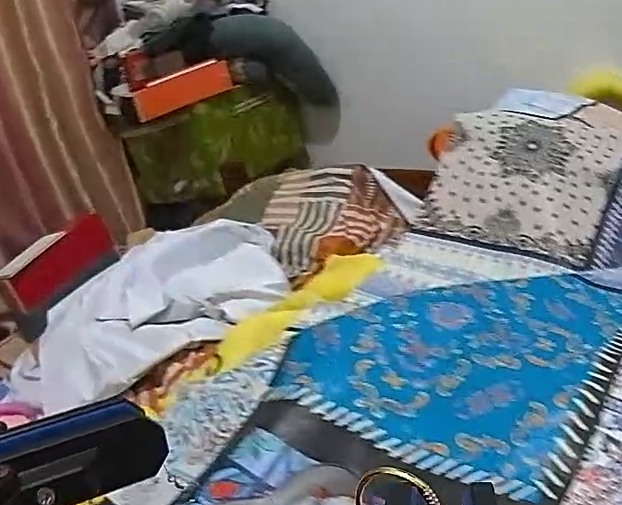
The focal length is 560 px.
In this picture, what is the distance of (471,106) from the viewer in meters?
1.588

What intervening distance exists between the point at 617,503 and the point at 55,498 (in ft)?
0.825

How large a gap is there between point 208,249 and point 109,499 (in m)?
0.661

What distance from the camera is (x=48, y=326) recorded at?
0.919 metres

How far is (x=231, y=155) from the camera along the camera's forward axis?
1.684m

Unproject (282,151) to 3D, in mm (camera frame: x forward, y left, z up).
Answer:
(1857, 102, 334)

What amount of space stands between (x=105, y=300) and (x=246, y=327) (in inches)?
16.49

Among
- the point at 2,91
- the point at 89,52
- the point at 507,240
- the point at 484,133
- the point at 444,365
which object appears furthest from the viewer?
the point at 89,52

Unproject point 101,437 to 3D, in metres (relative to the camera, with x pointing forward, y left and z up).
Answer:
(0.137, 0.057, -0.045)

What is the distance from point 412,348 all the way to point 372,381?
0.043 m

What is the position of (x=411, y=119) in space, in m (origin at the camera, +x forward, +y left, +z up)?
(1.726, -0.297, 0.422)

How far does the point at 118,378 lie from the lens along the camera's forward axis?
0.746 metres

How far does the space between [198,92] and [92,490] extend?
5.119 ft

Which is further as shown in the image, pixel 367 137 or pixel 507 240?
pixel 367 137

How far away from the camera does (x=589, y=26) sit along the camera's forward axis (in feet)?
4.141

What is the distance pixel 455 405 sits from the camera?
34.1 centimetres

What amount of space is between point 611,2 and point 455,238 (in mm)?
1012

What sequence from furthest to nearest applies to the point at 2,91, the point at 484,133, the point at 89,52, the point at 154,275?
the point at 89,52, the point at 2,91, the point at 154,275, the point at 484,133

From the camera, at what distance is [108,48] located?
1854mm

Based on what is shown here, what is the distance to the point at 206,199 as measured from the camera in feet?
5.674

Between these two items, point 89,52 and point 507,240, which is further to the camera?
point 89,52

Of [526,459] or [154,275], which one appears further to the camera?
[154,275]

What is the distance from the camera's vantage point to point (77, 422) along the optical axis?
145 mm
